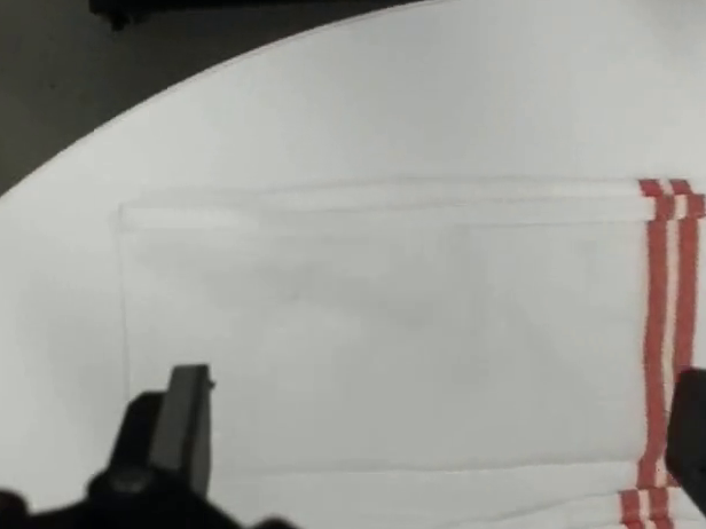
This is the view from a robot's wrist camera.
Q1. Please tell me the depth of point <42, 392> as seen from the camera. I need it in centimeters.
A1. 38.7

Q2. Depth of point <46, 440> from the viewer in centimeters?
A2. 39.0

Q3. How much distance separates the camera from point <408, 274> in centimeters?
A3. 40.5

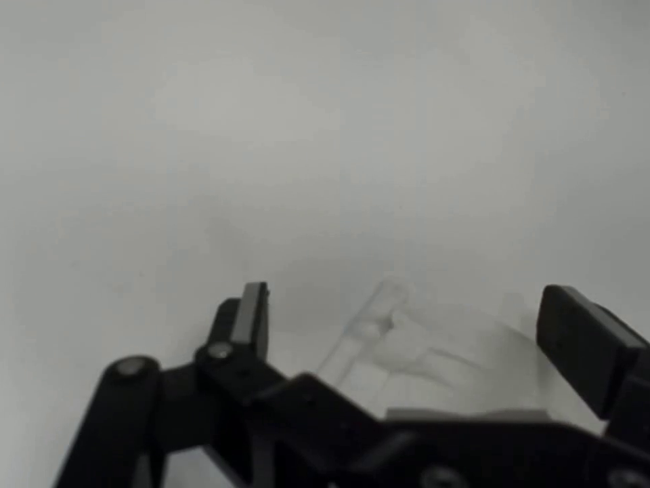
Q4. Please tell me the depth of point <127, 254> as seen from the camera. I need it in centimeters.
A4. 16.4

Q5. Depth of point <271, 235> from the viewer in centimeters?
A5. 17.1

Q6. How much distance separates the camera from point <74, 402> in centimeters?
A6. 15.7

